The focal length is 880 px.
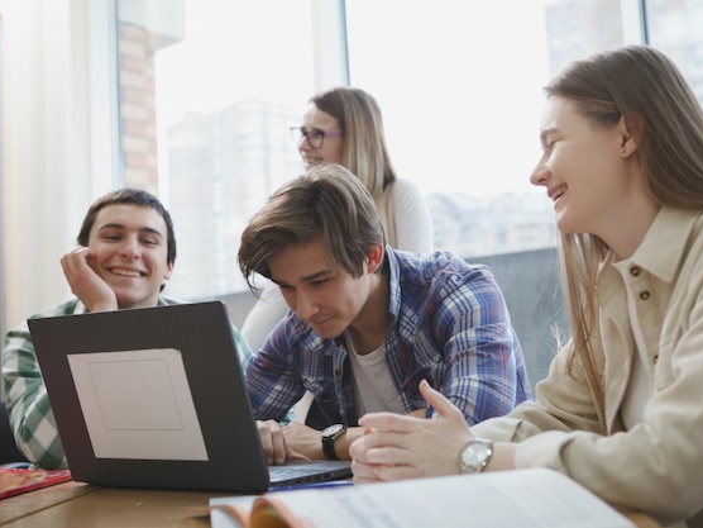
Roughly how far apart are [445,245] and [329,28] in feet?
3.25

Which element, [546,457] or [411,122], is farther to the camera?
[411,122]

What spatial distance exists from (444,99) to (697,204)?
178 cm

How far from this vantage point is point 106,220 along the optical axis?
244 cm

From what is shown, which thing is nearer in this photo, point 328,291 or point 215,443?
point 215,443

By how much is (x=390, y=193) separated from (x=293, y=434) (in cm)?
114

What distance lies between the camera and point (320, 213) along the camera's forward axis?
1703 millimetres

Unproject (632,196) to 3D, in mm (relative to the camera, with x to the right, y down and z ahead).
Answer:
(410, -98, 1289)

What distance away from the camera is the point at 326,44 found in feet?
10.8

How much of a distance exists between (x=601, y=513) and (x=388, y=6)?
261 centimetres

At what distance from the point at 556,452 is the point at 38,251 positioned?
3.12m

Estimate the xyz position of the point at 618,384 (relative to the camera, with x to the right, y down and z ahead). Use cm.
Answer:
(39, 18, 130)

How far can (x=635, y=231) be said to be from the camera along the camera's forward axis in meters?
1.30

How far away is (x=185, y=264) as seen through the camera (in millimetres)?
3827

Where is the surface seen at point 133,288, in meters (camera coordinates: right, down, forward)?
(-0.58, 0.06, 2.36)

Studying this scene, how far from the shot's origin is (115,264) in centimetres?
239

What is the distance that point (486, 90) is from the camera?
9.13ft

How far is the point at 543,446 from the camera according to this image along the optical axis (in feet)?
3.38

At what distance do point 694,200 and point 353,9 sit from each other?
231 centimetres

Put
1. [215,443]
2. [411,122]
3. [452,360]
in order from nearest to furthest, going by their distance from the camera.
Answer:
[215,443]
[452,360]
[411,122]

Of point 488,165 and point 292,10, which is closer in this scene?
point 488,165

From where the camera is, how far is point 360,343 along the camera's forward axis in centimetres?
188

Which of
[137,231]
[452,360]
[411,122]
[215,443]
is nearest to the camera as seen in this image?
[215,443]
